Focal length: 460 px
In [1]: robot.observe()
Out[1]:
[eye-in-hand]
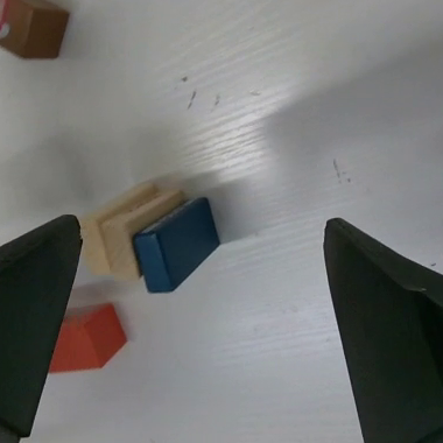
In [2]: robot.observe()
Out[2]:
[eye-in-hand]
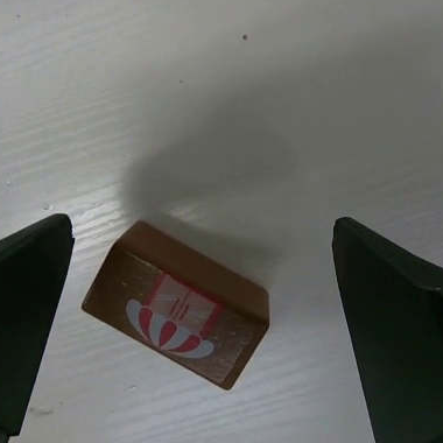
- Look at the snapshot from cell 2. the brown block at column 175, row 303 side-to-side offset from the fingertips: 8 millimeters to the left
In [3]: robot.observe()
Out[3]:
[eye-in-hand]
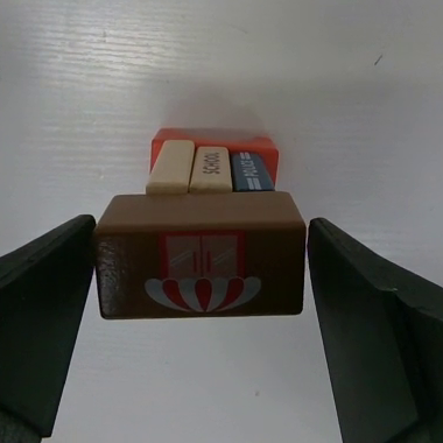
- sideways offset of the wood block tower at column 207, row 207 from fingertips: 3 millimeters to the right
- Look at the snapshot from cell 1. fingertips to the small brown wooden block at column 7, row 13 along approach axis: 140 millimeters
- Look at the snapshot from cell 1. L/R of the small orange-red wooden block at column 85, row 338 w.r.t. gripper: left
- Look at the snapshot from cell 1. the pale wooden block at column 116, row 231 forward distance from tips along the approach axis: 33 millimeters
